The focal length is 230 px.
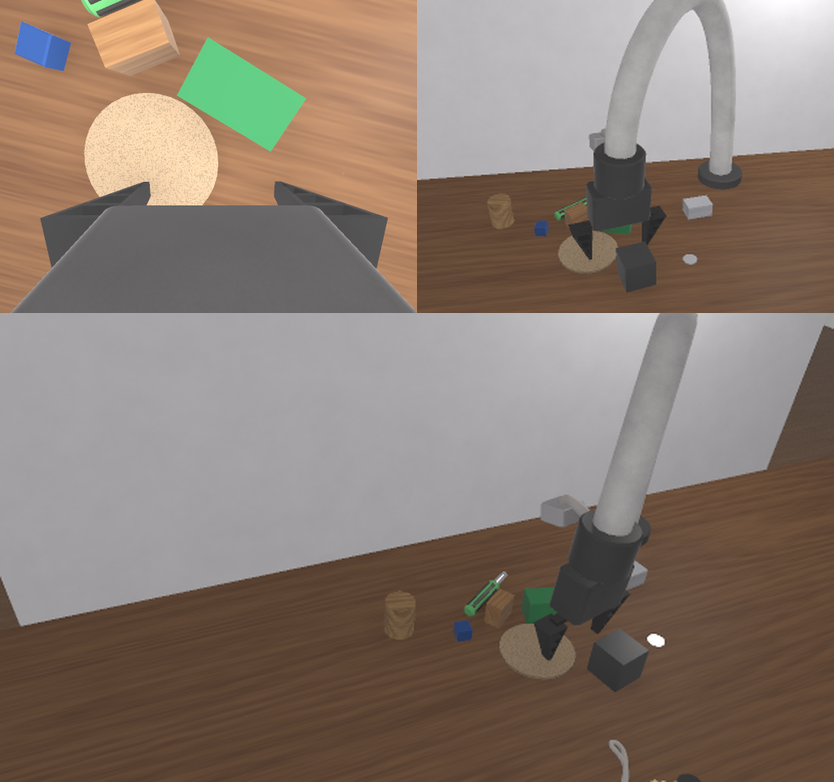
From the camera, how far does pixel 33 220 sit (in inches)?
7.31

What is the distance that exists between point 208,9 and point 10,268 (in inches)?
10.30

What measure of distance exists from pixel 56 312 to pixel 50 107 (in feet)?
0.521

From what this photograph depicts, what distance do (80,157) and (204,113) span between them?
0.099 metres

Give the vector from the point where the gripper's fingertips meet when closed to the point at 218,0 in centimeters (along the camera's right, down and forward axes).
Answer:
(0.3, -12.2, -2.4)

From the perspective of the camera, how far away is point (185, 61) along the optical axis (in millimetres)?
152

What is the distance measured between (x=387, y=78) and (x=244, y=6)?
0.339 ft

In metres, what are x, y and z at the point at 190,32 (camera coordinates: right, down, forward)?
(-0.012, -0.081, 0.148)

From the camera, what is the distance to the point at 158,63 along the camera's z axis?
0.150 metres

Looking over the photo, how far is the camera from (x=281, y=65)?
0.490 ft

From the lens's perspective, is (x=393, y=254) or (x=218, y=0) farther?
(x=393, y=254)

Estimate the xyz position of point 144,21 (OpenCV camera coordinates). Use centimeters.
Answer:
(-3.3, -7.0, 11.7)

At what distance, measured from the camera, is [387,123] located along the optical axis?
15.3 centimetres

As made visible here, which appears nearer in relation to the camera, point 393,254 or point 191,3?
point 191,3

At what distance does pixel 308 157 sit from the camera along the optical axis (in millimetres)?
161

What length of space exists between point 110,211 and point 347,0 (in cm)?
17.7

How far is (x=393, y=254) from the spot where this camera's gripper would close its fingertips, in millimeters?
149

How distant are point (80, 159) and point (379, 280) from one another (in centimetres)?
18.3

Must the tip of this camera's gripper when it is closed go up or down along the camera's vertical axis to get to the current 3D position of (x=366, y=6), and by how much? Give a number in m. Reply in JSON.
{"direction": "up", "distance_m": 0.116}

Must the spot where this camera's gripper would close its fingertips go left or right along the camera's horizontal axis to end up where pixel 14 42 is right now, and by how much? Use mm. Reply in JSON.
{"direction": "left", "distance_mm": 135}

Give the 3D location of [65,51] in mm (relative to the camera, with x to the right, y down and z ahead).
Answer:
(-95, -70, 151)

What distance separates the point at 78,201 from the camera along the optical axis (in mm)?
179

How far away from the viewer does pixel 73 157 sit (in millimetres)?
172

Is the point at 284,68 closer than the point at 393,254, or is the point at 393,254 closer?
the point at 284,68

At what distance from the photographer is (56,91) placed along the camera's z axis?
0.530 feet
